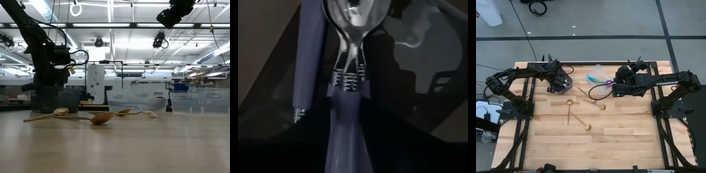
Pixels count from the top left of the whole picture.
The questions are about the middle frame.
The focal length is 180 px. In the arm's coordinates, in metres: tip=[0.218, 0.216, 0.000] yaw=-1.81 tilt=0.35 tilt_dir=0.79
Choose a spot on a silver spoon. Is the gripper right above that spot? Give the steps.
Silver spoon: at (356, 9)
Going straight down, the gripper lands at: (348, 107)
Gap right in the image ≈ 0.006 m
Gap up in the image ≈ 0.056 m
Image right, in the arm's axes = (cos(yaw), sin(yaw)) = (cos(-1.81), sin(-1.81)) = (-0.237, -0.972)
Image up, in the arm's axes = (-sin(yaw), cos(yaw)) = (0.972, -0.237)
Move = gap right × image right + gap up × image up = 0.006 × (-0.237, -0.972) + 0.056 × (0.972, -0.237) = (0.053, -0.019) m
Target = tip + move = (0.218, 0.216) + (0.053, -0.019) = (0.271, 0.197) m
Distance to move = √(0.053² + (-0.019)²) = 0.056 m
Lined up (within 0.02 m)? 0.056 ≥ 0.02, so no
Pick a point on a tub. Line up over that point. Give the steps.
Tub: at (440, 58)
Going straight down, the gripper lands at: (348, 107)
Gap right in the image ≈ 0.053 m
Gap up in the image ≈ 0.029 m
Image right, in the arm's axes = (cos(yaw), sin(yaw)) = (cos(-1.81), sin(-1.81)) = (-0.237, -0.972)
Image up, in the arm's axes = (-sin(yaw), cos(yaw)) = (0.972, -0.237)
Move = gap right × image right + gap up × image up = 0.053 × (-0.237, -0.972) + 0.029 × (0.972, -0.237) = (0.016, -0.058) m
Target = tip + move = (0.218, 0.216) + (0.016, -0.058) = (0.234, 0.158) m
Distance to move = √(0.016² + (-0.058)²) = 0.060 m
Lined up before moving (within 0.02 m)? 0.060 ≥ 0.02, so no
